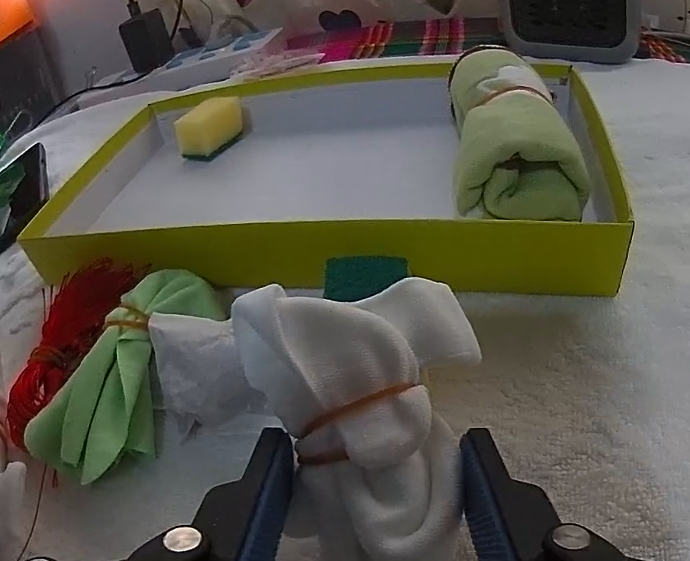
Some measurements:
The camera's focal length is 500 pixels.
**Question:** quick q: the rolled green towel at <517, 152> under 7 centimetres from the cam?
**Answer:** no

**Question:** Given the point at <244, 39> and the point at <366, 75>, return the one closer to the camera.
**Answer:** the point at <366, 75>

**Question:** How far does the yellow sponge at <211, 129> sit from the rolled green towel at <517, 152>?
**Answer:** approx. 18.9 centimetres

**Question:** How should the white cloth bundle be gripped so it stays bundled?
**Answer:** Gently, without dislodging the bands

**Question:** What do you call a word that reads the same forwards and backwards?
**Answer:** A palindrome

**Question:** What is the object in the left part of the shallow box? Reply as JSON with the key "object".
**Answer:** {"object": "sponge"}

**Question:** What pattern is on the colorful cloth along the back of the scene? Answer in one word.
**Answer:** Plaid

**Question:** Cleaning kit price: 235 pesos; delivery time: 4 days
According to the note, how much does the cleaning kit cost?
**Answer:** 235 pesos

